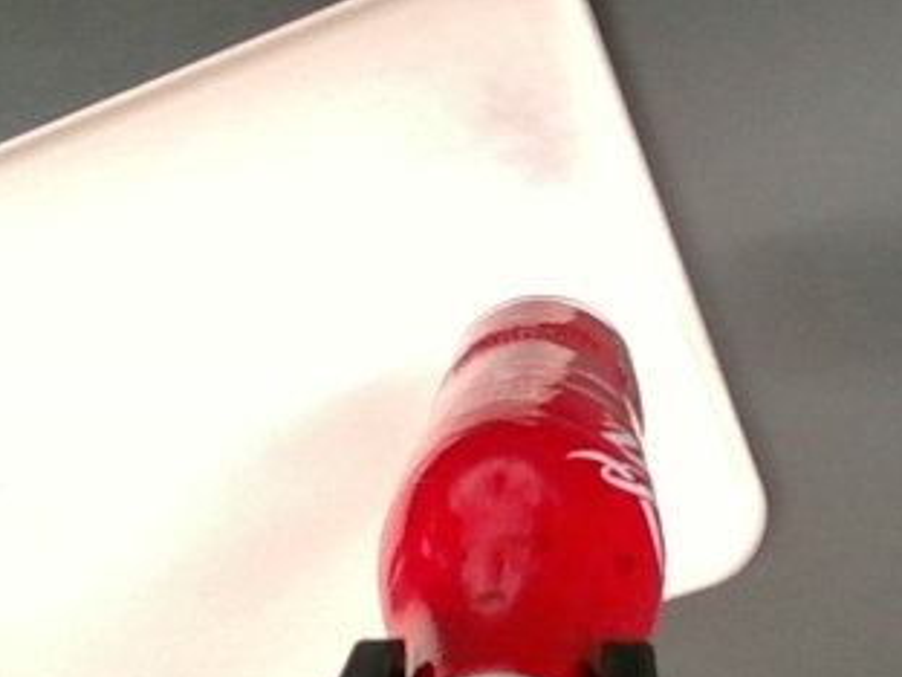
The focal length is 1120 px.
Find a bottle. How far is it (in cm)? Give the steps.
Pixel: (521, 530)
Endpoints: (394, 633), (648, 636)
Size in pixels = √((648 − 394)² + (636 − 633)²) = 254 px
Actual size ≈ 3.9 cm
Depth = focal length × actual size / size in pixels = 1120 × 3.9 / 254 = 17.2 cm
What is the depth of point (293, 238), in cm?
44.4
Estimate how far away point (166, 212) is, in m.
0.44
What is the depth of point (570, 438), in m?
0.19
